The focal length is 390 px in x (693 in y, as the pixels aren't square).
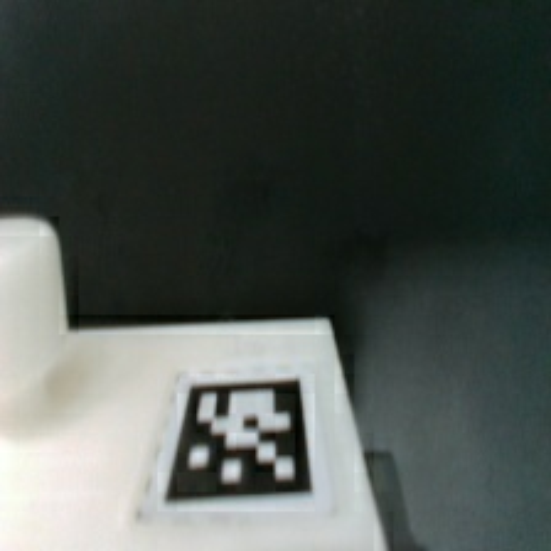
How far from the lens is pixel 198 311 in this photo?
3.61 inches

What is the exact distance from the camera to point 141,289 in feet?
0.30

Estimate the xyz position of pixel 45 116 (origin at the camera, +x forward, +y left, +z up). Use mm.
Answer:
(83, 50, 19)

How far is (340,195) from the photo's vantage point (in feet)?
0.29

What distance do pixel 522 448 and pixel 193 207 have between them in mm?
90

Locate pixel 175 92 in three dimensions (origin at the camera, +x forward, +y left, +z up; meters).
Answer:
(0.084, 0.022, 0.022)

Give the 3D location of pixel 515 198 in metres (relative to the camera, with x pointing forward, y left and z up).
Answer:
(0.090, -0.054, 0.009)

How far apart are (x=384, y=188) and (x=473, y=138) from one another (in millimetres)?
20

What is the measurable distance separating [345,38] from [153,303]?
5.5 centimetres

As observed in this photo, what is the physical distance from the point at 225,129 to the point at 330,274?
31mm

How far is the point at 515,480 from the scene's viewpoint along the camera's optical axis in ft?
0.34

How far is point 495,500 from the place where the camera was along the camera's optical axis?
0.337ft

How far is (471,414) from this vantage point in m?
0.10

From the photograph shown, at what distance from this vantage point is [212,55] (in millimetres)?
83

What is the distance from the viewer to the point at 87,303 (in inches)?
3.56

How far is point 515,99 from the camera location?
0.09 meters

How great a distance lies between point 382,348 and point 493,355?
2.8 centimetres

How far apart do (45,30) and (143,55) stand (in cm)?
2.0
